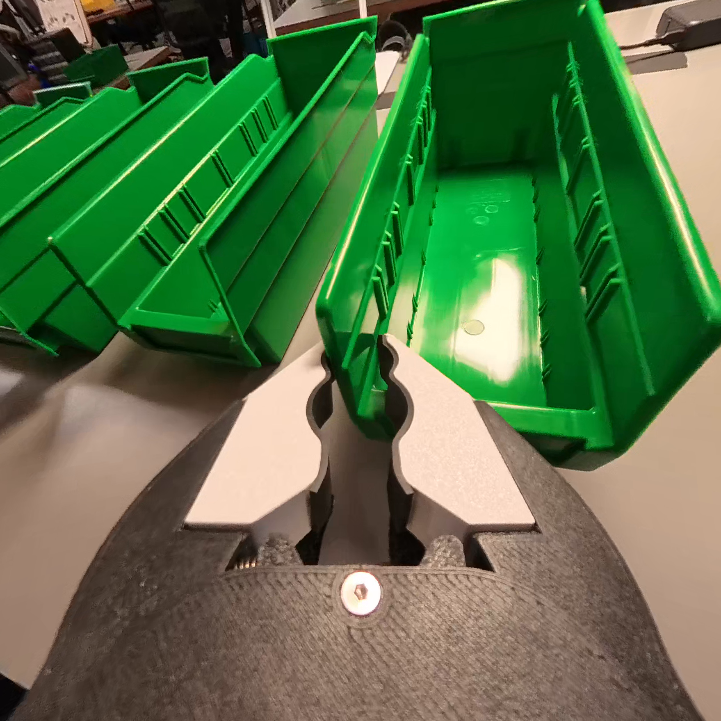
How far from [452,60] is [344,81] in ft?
0.278

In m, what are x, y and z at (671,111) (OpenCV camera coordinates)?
(0.271, -0.216, 0.291)

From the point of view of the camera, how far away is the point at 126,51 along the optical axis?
3.718 metres

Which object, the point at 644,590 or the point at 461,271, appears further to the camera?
the point at 461,271

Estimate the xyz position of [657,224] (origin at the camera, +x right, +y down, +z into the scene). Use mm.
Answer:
(92, -42, 103)

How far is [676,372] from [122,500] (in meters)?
0.264

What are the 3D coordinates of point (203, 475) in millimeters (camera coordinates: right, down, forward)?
(-34, 25, 72)

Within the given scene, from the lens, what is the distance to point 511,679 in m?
0.042

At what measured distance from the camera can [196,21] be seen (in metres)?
2.930

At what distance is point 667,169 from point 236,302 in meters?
0.176

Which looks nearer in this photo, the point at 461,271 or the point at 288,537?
the point at 288,537

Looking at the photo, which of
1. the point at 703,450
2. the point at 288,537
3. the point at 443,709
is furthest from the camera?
the point at 703,450

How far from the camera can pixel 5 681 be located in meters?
0.252

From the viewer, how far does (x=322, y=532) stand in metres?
0.163

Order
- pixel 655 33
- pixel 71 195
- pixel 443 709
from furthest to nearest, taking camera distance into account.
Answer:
pixel 655 33
pixel 71 195
pixel 443 709

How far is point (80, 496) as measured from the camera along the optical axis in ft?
0.669

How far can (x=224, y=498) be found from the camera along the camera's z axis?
0.067 metres

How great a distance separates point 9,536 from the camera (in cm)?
19.9

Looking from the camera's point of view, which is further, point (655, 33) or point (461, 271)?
point (655, 33)

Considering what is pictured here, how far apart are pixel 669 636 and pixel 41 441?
36.4 centimetres

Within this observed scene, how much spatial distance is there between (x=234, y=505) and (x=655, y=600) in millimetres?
165

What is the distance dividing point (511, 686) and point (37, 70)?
3313 mm

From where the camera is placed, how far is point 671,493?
0.470 ft
